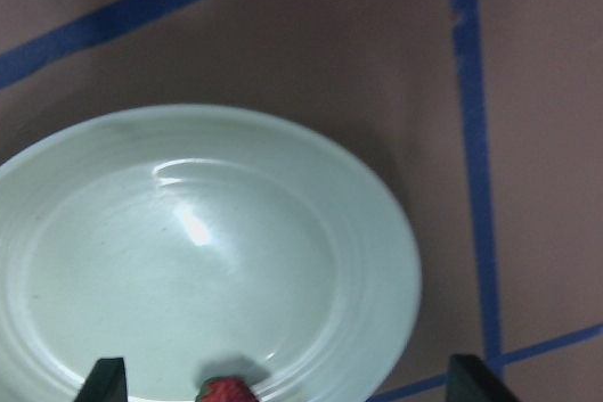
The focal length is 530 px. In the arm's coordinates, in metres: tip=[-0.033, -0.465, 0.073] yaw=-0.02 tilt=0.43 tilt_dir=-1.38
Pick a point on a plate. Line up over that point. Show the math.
Plate: at (194, 241)
Where the gripper would land: (259, 223)
Error right in the picture ≈ -0.028 m
Error up in the picture ≈ -0.008 m
Picture right, in the arm's axes = (cos(yaw), sin(yaw)) = (cos(-0.02), sin(-0.02)) = (1.000, -0.020)
Picture up, in the arm's axes = (-sin(yaw), cos(yaw)) = (0.020, 1.000)
Move = error right × picture right + error up × picture up = -0.028 × (1.000, -0.020) + (-0.008) × (0.020, 1.000) = (-0.028, -0.007) m
Target = tip + move = (-0.033, -0.465) + (-0.028, -0.007) = (-0.061, -0.472) m
Length of the move = √((-0.028)² + (-0.007)²) = 0.029 m
Already lined up (within 0.02 m)? 0.029 ≥ 0.02, so no
